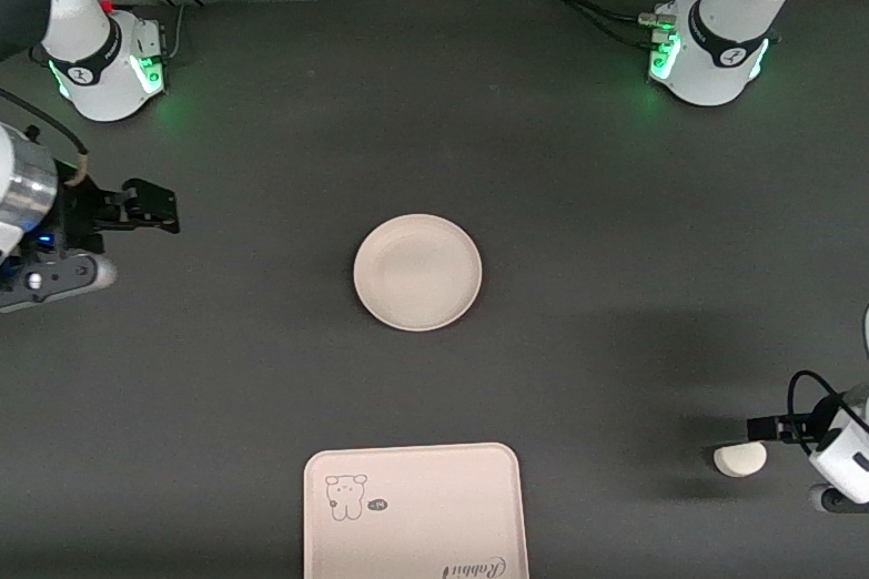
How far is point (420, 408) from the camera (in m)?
1.070
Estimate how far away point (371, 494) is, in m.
1.028
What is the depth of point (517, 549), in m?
0.989
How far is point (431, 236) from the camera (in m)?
1.155
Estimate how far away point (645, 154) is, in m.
1.198
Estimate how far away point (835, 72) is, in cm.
123.9
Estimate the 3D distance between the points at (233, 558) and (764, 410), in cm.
78.2
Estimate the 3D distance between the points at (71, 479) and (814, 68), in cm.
137.8
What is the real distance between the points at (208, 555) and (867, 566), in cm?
88.8
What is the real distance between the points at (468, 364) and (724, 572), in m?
0.443
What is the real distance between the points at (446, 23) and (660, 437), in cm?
80.4
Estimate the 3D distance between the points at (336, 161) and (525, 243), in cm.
34.4
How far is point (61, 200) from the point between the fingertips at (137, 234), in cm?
16.3
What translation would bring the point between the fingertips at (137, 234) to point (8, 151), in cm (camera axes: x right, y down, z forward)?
-1.3, -3.2, -23.1
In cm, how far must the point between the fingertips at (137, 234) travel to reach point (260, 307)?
38.8
